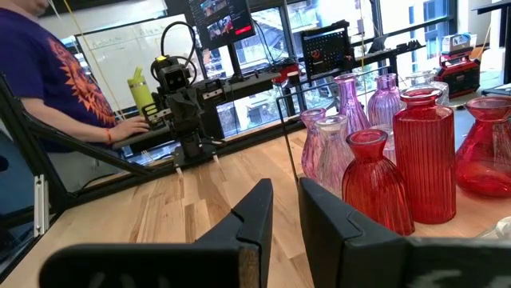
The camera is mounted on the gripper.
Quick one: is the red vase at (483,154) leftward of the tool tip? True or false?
False.
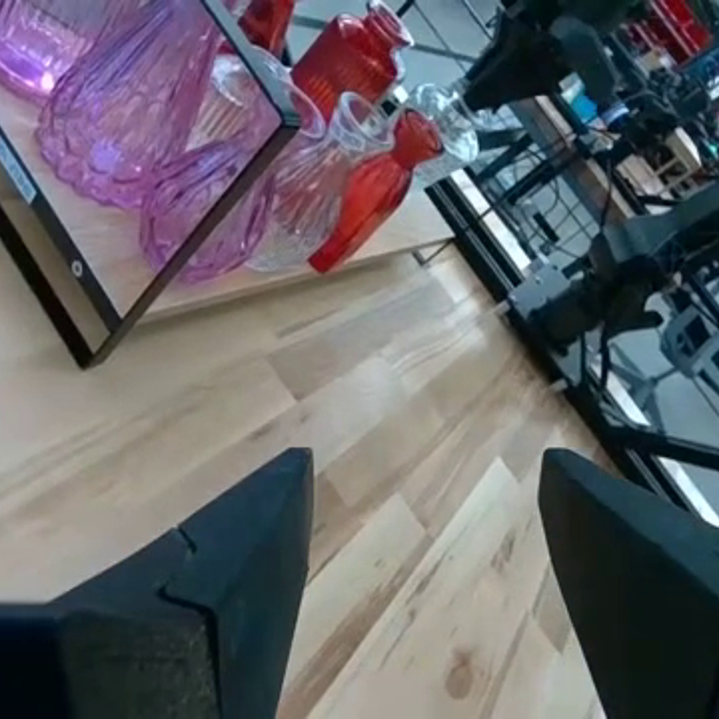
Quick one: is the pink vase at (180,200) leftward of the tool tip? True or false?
True.
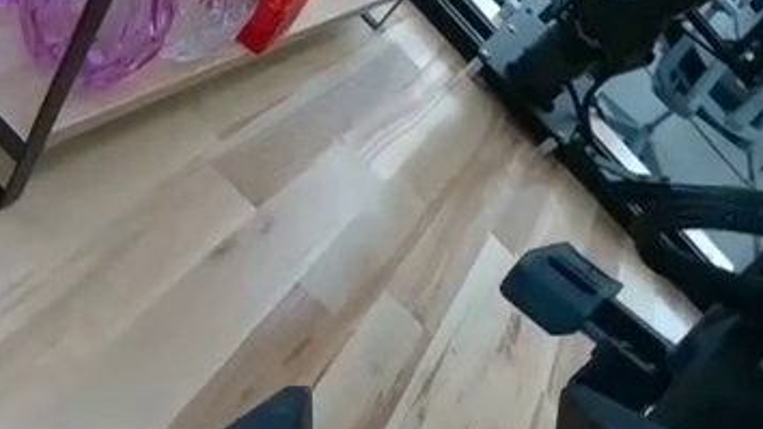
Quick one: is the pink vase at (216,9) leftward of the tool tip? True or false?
True.
